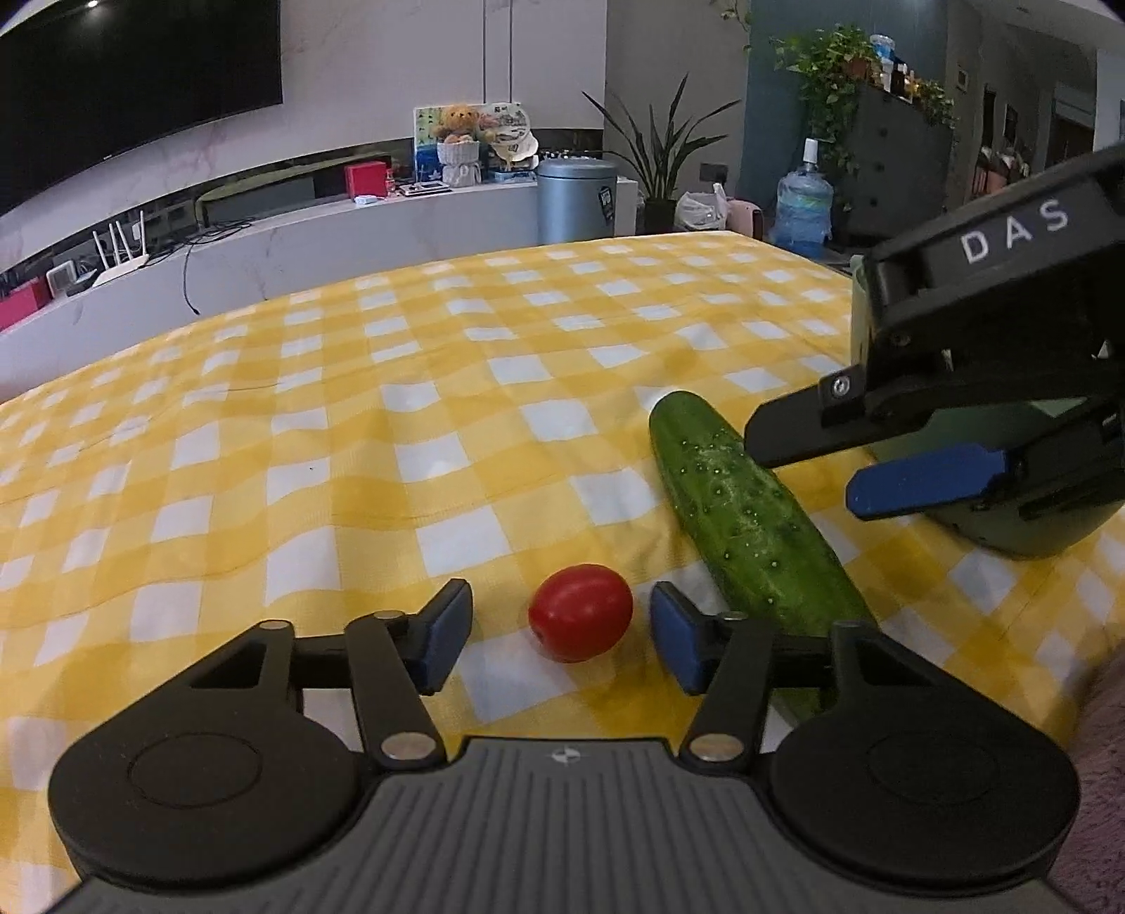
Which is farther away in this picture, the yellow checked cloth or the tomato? yellow checked cloth
